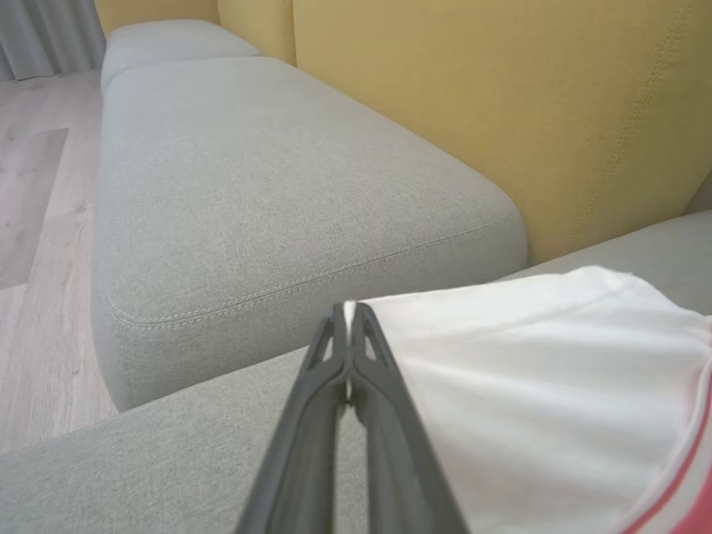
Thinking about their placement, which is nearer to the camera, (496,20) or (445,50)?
(496,20)

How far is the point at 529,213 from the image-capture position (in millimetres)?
565

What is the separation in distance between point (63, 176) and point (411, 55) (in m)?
1.30

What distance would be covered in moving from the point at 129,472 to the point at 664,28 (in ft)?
2.00

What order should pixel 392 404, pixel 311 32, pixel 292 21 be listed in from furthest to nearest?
pixel 292 21 > pixel 311 32 > pixel 392 404

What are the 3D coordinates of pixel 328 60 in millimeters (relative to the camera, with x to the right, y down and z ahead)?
(-78, -577, 1027)

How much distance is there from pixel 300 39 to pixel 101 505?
129.5 cm

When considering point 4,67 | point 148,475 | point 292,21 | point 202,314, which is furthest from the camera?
point 4,67

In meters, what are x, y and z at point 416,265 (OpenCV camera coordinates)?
(0.071, -0.002, 0.427)

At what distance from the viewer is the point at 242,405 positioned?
233mm

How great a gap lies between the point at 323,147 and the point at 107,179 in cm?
32.3

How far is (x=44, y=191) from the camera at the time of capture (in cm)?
118.7

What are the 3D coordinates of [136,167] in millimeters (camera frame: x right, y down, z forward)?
(-321, -146, 521)

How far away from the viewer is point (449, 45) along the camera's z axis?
24.49 inches

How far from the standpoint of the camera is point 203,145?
55.3cm

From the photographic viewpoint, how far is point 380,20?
30.59 inches

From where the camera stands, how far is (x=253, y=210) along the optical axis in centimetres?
42.3

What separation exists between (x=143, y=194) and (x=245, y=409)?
358 mm

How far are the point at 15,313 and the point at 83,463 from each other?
814mm

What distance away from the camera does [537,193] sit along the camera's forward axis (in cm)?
54.3

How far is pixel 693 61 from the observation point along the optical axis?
1.263 feet

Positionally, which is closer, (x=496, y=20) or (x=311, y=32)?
(x=496, y=20)

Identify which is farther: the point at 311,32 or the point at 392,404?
the point at 311,32
